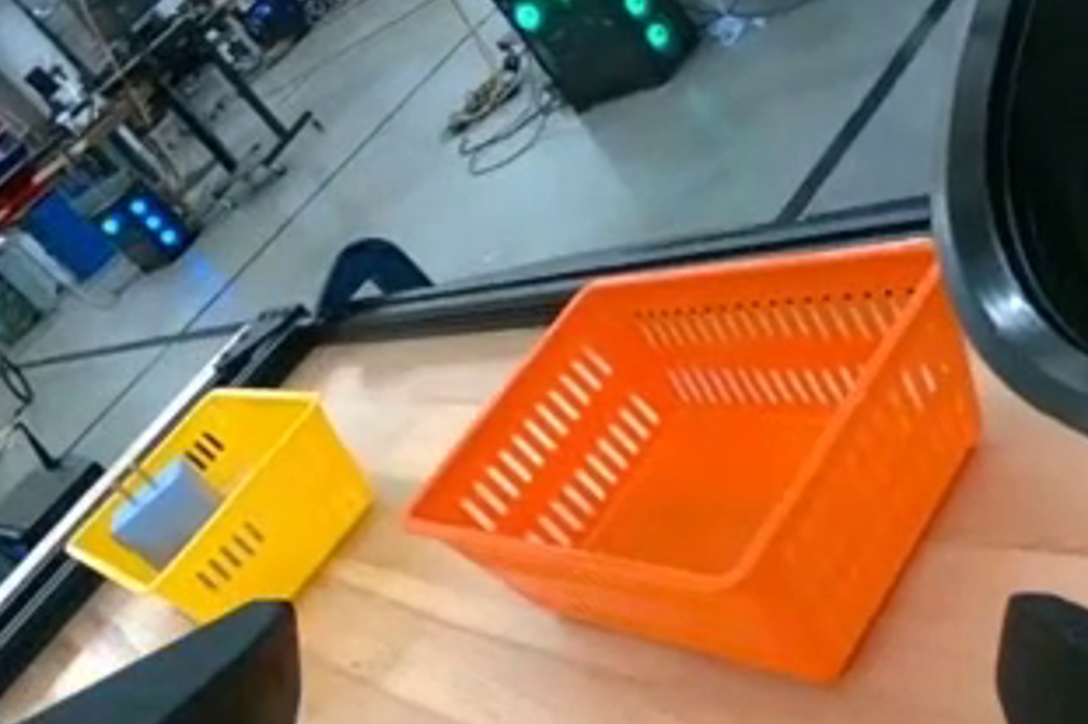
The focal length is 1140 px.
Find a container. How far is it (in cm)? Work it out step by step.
Location: (236, 571)
Endpoints: (157, 596), (317, 410)
Size in the image = sqrt((317 - 157)^2 + (596 - 410)^2) = 245 px
Physical size: about 10.0 cm
Distance = focal length * physical size / size in the image = 1140 * 10.0 / 245 = 46.5 cm
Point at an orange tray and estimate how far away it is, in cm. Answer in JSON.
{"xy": [694, 477], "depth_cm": 37.3}
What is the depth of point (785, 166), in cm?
254.2
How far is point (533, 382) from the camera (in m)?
0.382
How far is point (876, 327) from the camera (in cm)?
31.0
